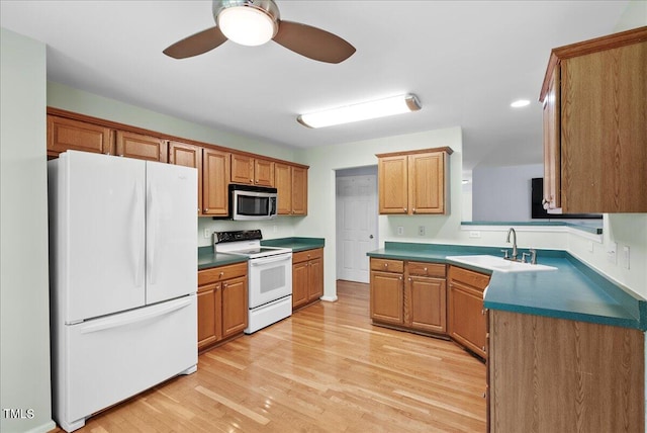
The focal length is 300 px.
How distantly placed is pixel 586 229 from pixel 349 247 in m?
4.17

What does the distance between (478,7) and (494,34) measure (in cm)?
33

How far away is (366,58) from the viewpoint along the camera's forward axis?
2.09 metres

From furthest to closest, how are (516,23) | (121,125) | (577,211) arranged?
(121,125) → (516,23) → (577,211)

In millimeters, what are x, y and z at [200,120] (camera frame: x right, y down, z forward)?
(-1432, -1114, 3473)

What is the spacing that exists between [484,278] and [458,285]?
0.40 m

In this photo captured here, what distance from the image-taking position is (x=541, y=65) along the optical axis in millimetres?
2186

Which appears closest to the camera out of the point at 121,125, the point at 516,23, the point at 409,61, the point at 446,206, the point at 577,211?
the point at 577,211

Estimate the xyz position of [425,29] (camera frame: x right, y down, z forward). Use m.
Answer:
(0.60, -1.11, 1.77)

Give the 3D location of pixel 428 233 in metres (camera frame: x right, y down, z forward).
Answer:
(1.38, 0.22, 3.93)

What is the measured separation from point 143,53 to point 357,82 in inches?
61.9

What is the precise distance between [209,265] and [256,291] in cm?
74

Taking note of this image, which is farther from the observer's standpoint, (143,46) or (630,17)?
(143,46)

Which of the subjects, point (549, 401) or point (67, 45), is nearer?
point (549, 401)

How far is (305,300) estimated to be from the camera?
4.40 m

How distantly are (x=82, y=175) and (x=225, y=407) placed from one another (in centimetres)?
185

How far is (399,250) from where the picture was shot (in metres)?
3.96

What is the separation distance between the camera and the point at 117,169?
2098 millimetres

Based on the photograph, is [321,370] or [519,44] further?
[321,370]

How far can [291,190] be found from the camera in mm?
4621

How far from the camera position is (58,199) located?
6.40 ft

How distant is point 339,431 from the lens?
73.6 inches

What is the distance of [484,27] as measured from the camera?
1746mm
